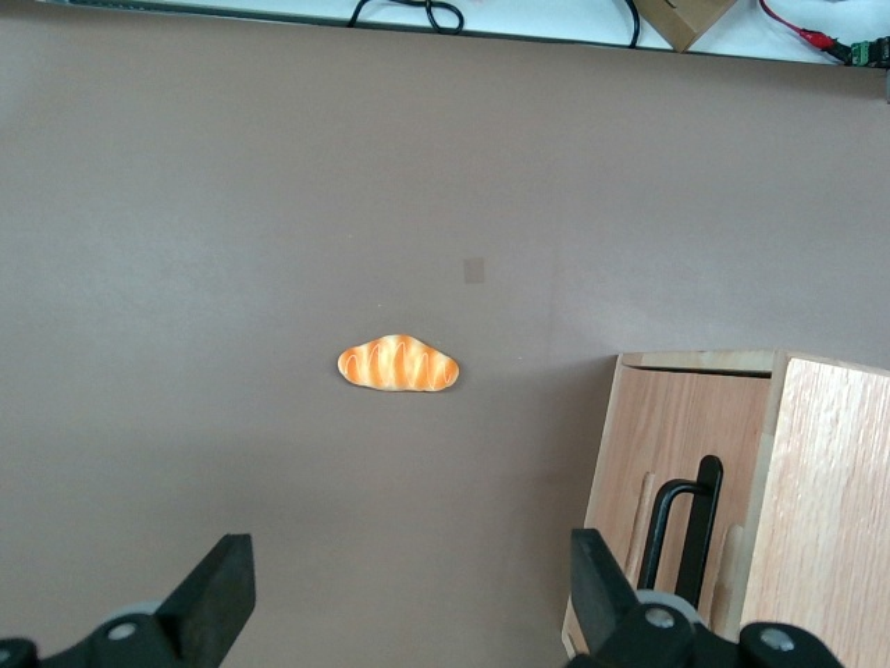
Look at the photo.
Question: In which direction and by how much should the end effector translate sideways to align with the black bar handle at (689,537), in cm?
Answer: 18.1 cm to the right

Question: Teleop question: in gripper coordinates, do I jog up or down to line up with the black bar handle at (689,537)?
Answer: down

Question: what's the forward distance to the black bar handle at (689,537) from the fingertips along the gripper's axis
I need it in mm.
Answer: 194 mm

